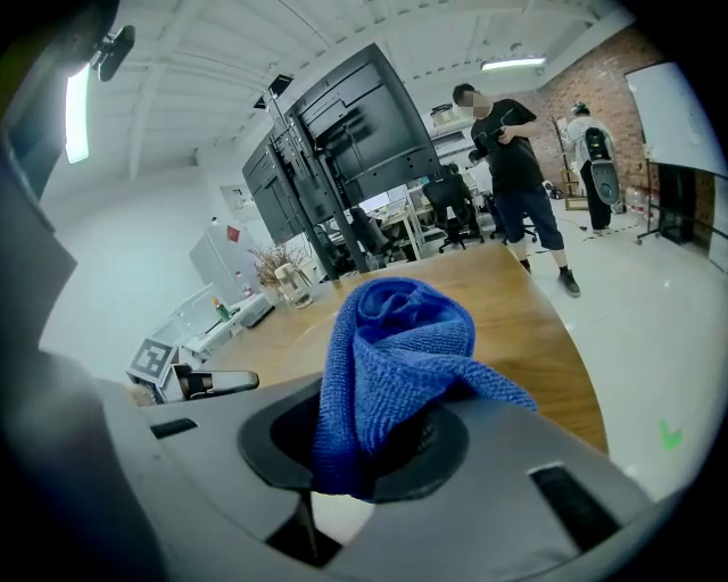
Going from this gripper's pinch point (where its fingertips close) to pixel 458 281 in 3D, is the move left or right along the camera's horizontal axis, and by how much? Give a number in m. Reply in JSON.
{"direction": "right", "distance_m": 0.220}

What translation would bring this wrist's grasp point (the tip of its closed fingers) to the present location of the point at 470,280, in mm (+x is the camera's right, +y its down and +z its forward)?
(239, -73, 223)

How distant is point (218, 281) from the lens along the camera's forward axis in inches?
58.59

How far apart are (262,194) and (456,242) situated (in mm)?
2475

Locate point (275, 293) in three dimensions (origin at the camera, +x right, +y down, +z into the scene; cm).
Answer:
(-41.6, 2.2, 78.5)

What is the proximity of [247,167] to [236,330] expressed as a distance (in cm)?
118.8

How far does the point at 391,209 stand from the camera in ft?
8.55

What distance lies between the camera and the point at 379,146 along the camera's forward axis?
59.9 cm

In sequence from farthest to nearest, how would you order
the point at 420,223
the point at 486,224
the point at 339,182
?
the point at 420,223, the point at 486,224, the point at 339,182

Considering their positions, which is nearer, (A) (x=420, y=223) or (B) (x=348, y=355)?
(B) (x=348, y=355)

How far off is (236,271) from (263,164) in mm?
1069

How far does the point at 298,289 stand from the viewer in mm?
575

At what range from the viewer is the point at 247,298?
110.4cm

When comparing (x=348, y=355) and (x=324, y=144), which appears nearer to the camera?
(x=348, y=355)

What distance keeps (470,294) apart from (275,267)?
0.63m

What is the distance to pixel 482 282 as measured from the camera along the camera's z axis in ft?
0.99

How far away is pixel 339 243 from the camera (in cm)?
295.2

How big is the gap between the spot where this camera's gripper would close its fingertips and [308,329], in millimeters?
372

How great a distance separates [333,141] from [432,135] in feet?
10.95

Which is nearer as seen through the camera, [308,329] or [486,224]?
[308,329]

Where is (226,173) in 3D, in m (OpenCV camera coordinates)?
(-1.941, -1.681, 1.812)

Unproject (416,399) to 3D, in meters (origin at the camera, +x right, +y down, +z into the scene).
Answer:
(0.024, 0.047, 0.064)

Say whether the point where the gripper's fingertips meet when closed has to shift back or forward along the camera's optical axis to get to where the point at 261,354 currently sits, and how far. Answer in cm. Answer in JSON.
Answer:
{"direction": "forward", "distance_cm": 32.8}

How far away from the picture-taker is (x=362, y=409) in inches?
2.69

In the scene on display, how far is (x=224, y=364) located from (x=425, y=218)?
349.7 centimetres

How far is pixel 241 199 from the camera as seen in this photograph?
2000mm

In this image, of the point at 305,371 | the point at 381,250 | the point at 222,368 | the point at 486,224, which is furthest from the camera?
the point at 486,224
